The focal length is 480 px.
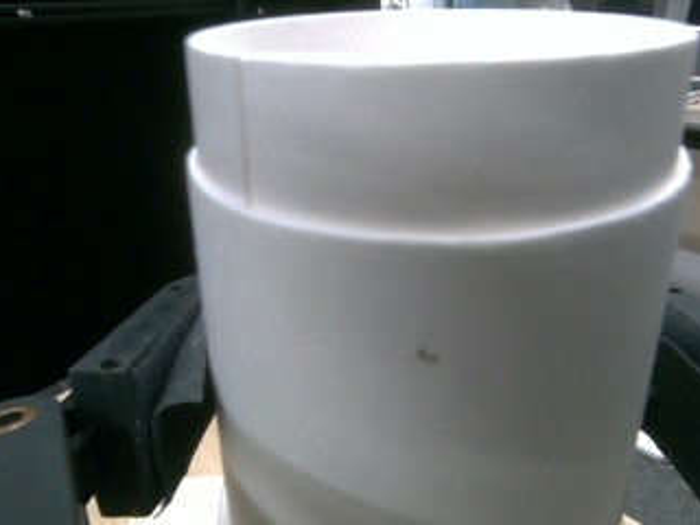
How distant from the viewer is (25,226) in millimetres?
974

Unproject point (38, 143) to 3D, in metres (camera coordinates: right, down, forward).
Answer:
(-0.622, -0.239, 0.974)

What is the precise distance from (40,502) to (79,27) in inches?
47.27

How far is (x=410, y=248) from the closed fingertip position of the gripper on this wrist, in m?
0.069

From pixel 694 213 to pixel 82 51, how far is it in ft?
5.061

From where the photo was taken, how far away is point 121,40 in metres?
1.060

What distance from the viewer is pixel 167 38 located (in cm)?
112.6

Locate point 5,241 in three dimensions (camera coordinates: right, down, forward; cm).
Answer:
(-67.1, -4.0, 95.2)

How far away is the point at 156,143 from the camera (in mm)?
1151

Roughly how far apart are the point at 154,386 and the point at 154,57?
48.40 inches

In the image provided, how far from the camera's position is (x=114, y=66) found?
3.479 feet

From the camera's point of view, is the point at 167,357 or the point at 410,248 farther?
the point at 167,357

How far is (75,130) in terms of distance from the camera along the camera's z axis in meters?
1.020

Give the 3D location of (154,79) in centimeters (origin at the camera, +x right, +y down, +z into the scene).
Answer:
(-45.4, -42.5, 112.2)

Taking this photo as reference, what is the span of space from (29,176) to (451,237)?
1141 mm

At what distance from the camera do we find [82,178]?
1.042 m

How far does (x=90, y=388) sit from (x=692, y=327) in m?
0.088

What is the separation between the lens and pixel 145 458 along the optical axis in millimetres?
66

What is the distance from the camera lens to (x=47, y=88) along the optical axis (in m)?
0.974

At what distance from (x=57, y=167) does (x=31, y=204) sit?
9.2cm

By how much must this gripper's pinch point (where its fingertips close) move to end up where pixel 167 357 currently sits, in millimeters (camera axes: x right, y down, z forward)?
(-41, 8, -40)
